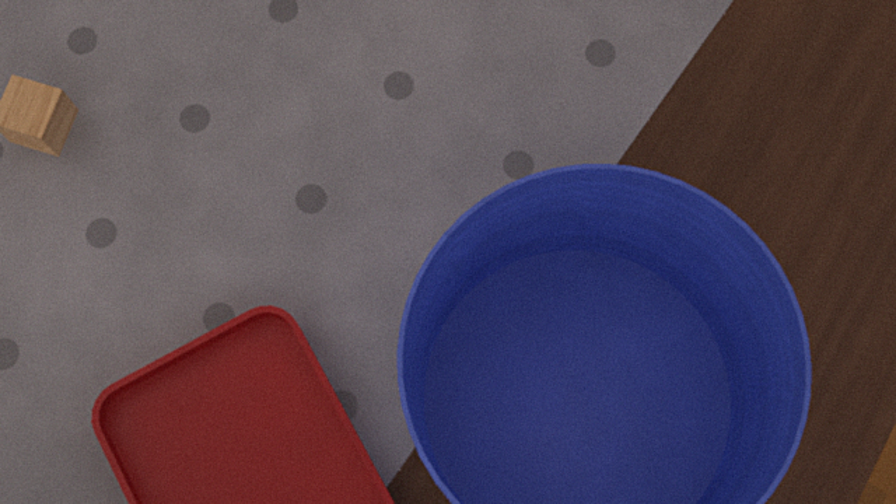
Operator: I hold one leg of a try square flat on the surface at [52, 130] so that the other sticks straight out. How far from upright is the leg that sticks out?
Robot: 89 degrees
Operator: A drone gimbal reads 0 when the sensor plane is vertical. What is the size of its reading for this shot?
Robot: 75 degrees
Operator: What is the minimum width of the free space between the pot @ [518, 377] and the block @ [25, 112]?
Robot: 0.148 m
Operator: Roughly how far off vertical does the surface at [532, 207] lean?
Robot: 3 degrees
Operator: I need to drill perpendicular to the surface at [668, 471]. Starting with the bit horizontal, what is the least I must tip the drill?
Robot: 90 degrees
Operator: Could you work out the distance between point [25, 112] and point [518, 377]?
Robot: 0.191 m
